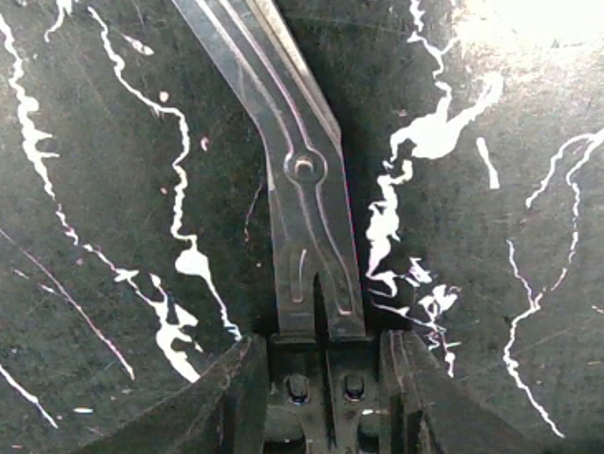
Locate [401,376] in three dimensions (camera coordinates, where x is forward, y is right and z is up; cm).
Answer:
(10.8, 1.7, -2.5)

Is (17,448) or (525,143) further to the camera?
(17,448)

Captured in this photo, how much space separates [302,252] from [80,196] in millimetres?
45

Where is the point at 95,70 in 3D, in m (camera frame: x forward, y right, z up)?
(0.117, -0.035, 0.027)

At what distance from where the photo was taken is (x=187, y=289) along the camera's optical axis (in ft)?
0.47

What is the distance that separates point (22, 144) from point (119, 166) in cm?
1.8

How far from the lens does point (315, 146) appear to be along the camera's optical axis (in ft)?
0.40

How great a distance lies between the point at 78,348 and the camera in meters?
0.15

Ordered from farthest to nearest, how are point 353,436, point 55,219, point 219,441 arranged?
point 353,436 → point 55,219 → point 219,441

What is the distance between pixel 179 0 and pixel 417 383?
0.07 metres

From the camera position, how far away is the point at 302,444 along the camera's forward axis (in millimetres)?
163

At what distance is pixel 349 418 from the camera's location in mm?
157

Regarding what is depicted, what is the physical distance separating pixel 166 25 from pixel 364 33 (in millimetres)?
33

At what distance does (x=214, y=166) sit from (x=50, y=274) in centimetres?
4.6

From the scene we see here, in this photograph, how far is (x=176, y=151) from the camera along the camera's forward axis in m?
0.12

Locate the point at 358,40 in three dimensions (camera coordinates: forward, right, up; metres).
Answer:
(0.111, 0.010, 0.031)

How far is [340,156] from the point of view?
121 millimetres

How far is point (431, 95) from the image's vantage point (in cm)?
11.5

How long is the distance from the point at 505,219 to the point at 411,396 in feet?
0.16

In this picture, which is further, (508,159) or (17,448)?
(17,448)

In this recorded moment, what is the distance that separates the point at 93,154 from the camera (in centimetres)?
12.6

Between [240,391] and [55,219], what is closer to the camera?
[240,391]

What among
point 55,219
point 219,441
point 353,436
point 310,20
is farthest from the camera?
point 353,436
